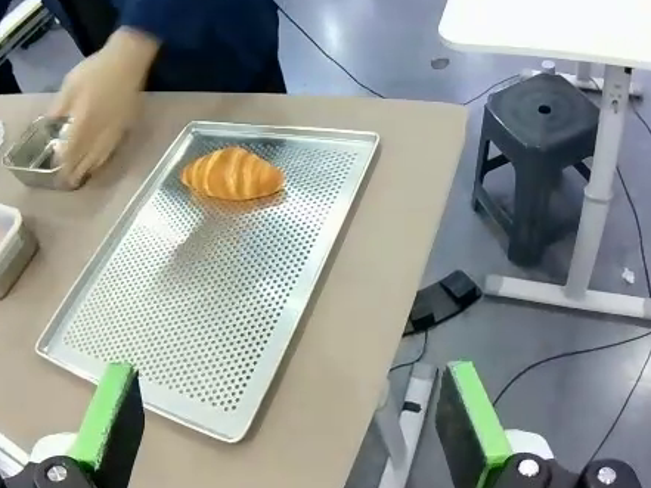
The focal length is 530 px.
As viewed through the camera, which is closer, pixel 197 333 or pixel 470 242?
pixel 197 333

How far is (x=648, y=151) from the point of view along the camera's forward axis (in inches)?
62.35

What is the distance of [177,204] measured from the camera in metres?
0.681

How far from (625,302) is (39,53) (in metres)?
3.800

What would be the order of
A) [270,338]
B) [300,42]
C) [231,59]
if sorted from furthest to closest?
1. [300,42]
2. [231,59]
3. [270,338]

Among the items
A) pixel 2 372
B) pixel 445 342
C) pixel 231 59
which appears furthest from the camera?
pixel 445 342

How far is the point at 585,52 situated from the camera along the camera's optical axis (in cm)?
67.6

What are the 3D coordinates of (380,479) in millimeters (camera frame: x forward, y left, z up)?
(1245, -142, -587)

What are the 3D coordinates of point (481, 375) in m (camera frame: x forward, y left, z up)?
(1.331, -0.409, -0.342)

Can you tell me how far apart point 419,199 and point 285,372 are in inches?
9.45

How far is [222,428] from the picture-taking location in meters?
0.478

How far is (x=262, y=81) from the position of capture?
0.995 metres

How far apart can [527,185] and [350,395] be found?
0.992 meters

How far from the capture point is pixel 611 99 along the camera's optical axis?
82.5 cm

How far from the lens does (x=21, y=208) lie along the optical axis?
0.780 meters

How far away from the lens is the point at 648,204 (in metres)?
1.473

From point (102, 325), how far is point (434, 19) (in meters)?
2.262

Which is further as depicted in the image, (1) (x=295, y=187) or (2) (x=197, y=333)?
(1) (x=295, y=187)

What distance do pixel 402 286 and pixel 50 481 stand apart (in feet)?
1.528

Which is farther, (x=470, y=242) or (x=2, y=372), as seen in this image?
(x=470, y=242)

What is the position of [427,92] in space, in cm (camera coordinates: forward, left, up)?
(205.3, -41.1, 60.1)

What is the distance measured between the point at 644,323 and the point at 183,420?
1274mm

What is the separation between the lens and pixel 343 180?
63.6cm
